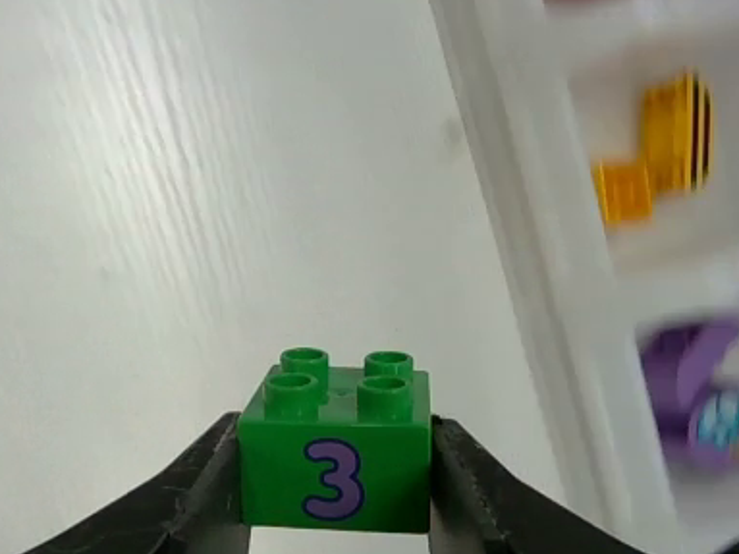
Looking at the spot at pixel (x=325, y=159) and the spot at pixel (x=695, y=107), the camera sits closer to the spot at pixel (x=325, y=159).
From the viewpoint of this photo, the spot at pixel (x=273, y=471) is 12.1 centimeters away.
In the real scene, the spot at pixel (x=726, y=520) and the spot at pixel (x=547, y=363) are separated by 10.8 centimeters, point to point.
Along the camera's viewing axis, the spot at pixel (x=537, y=323) is 37.6 centimeters out.
